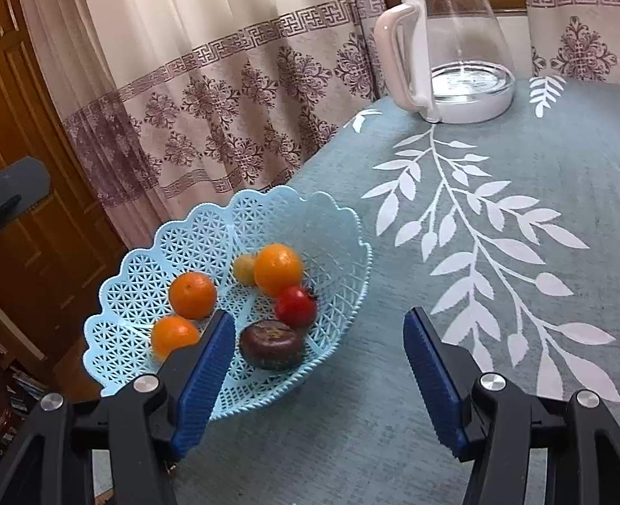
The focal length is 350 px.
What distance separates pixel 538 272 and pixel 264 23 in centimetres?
69.2

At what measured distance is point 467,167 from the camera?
1.026ft

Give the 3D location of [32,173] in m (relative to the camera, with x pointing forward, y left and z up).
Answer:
(0.101, 0.110, 0.028)

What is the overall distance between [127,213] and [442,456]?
60.60 inches

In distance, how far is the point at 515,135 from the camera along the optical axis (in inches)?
12.85

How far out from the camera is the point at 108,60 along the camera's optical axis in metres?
0.895

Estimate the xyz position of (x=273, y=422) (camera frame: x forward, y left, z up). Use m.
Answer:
(0.196, 0.023, -0.106)

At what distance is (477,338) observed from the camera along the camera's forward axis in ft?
0.636

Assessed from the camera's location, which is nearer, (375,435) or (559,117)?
(375,435)

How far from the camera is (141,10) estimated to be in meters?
0.714

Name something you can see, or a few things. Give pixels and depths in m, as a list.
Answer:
- blue basket (127, 283): 0.269 m
- tablecloth (546, 171): 0.269 m

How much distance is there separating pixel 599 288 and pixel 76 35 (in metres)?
1.608

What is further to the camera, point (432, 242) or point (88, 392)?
point (88, 392)

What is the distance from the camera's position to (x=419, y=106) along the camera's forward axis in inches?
15.16

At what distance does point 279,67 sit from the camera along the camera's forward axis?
0.681 m

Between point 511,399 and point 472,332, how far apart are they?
14.4 centimetres

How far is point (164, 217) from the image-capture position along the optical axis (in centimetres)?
143.0

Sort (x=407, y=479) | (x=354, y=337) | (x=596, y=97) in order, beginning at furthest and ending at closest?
(x=596, y=97), (x=354, y=337), (x=407, y=479)
